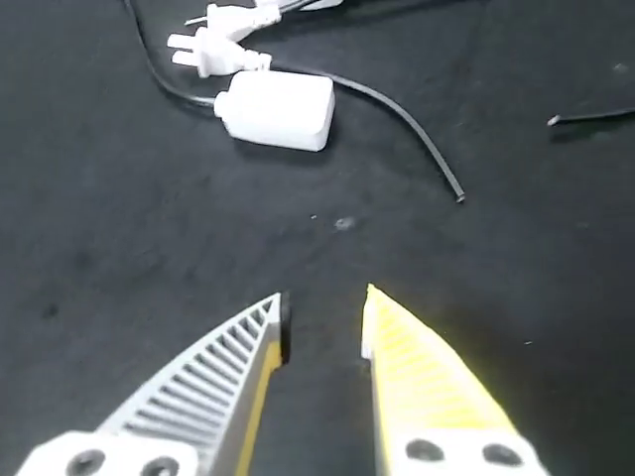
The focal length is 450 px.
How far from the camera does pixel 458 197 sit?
0.654ft

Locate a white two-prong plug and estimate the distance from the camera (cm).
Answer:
(213, 55), 23.4 cm

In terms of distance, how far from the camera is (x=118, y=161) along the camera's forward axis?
0.749 feet

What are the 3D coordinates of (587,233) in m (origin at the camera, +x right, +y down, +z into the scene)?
(0.118, 0.000, 0.191)

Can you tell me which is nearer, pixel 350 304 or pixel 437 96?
pixel 350 304

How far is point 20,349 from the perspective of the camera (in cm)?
19.9

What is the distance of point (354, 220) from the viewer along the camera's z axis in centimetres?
20.4

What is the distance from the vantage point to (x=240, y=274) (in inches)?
7.90

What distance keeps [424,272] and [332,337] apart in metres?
0.048

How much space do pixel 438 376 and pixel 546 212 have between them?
12.7cm

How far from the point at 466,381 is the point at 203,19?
0.779 ft

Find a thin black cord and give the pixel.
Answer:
(405,115)

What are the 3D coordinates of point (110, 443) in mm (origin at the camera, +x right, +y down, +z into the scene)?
(-32, 34, 73)

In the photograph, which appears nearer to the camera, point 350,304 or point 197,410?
point 197,410

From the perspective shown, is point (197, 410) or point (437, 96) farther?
point (437, 96)

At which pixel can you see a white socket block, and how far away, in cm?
(275, 110), 20.6 cm

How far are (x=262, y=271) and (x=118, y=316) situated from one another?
66mm

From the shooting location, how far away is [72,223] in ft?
0.716

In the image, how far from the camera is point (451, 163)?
20.8 cm

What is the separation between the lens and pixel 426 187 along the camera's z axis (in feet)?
0.674
